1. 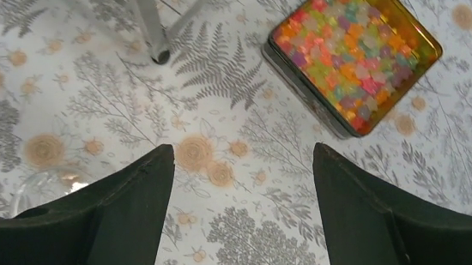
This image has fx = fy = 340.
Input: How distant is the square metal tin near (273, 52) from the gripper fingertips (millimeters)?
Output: Approximately 278 mm.
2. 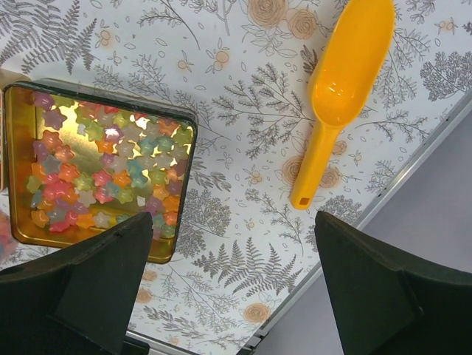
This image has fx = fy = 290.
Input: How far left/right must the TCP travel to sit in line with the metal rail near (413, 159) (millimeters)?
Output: Right 227 mm.
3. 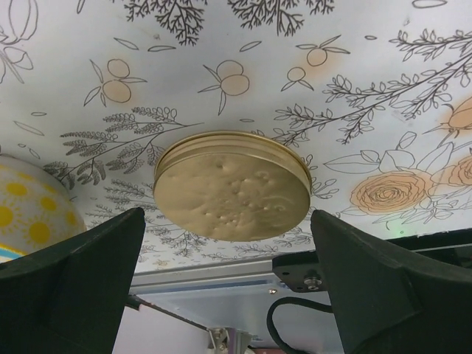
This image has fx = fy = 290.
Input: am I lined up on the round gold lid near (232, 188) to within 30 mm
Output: Yes.
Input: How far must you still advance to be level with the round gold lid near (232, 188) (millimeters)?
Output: Approximately 6 mm.
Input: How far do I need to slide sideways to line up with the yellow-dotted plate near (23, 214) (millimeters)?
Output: Left 87 mm.
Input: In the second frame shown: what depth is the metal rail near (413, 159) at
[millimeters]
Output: Approximately 367 mm.
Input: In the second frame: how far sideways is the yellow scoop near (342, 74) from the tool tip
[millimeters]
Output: Right 109 mm.
